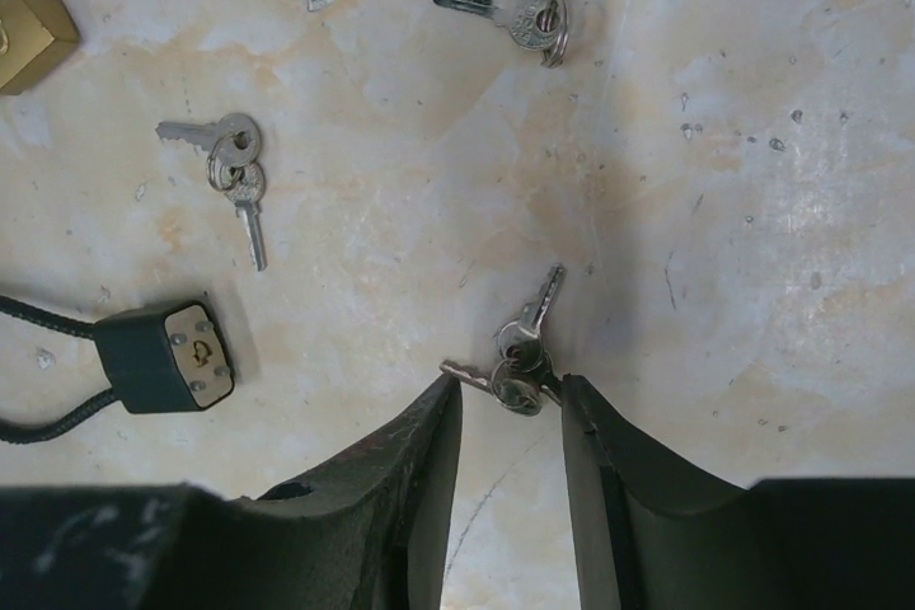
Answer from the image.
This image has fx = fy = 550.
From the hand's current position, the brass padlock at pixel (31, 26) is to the left.
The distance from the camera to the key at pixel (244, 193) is sixteen centimetres.
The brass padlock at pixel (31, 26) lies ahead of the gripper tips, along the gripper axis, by eight centimetres.
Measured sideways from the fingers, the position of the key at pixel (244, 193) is eight centimetres left.
